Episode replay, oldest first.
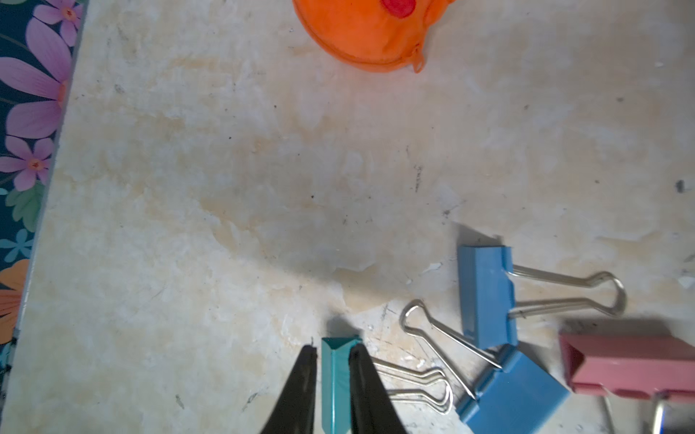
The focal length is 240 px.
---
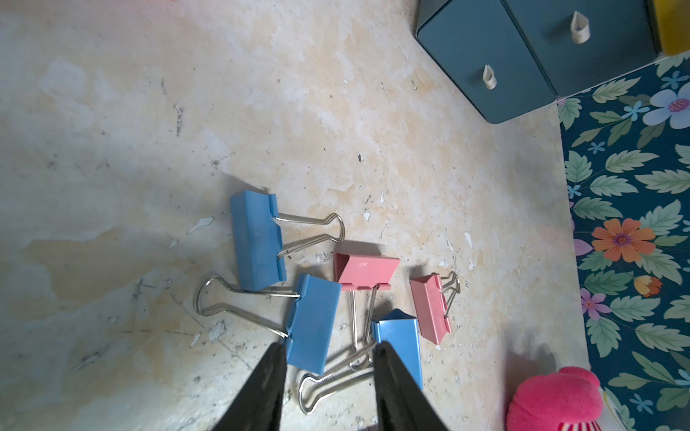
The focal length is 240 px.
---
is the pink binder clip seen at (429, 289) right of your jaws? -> Yes.
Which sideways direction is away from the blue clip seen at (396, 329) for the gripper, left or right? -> left
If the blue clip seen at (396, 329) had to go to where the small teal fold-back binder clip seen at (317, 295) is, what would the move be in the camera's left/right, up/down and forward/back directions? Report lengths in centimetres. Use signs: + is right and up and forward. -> -5.7, +3.2, -2.6
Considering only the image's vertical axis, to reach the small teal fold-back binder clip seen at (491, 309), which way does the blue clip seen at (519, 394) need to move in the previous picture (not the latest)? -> up
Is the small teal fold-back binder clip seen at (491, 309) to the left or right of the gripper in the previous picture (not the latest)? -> right
